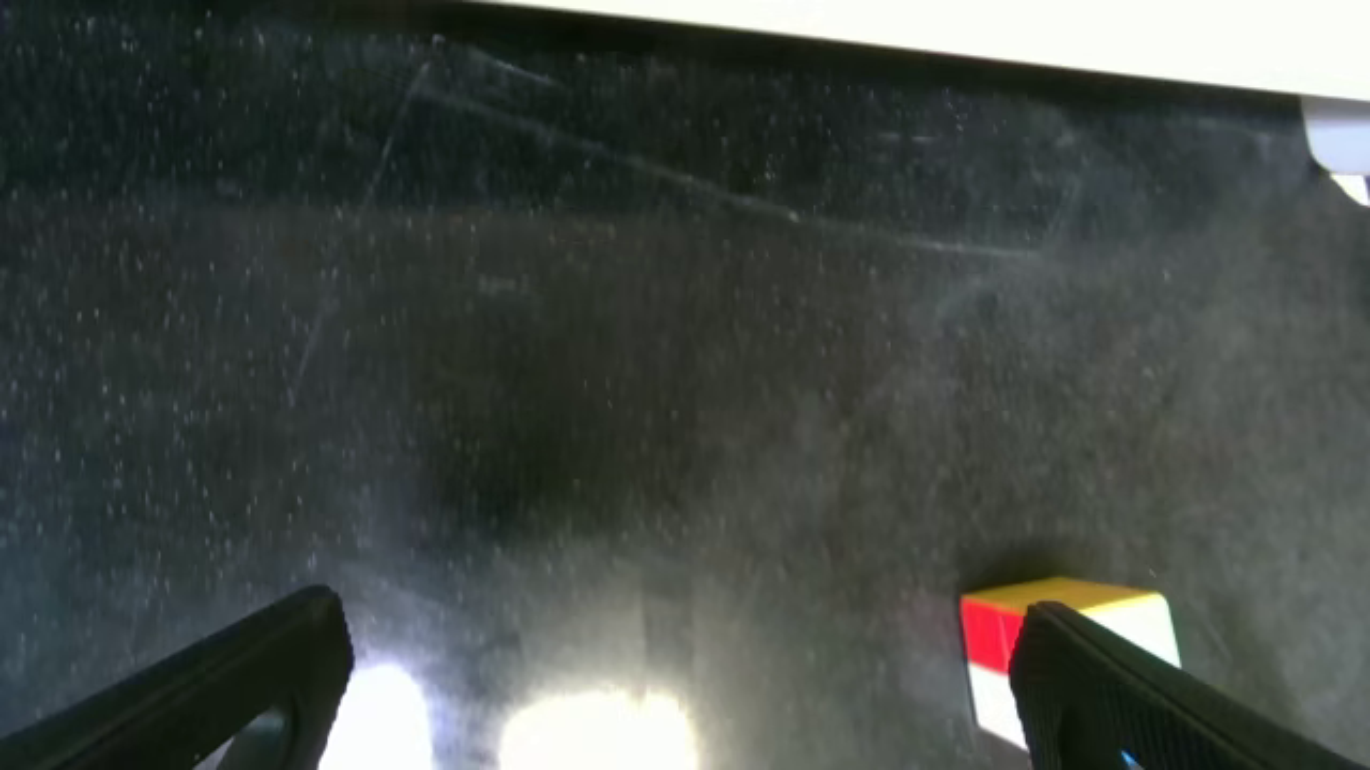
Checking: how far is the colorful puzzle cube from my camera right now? about 0.260 metres
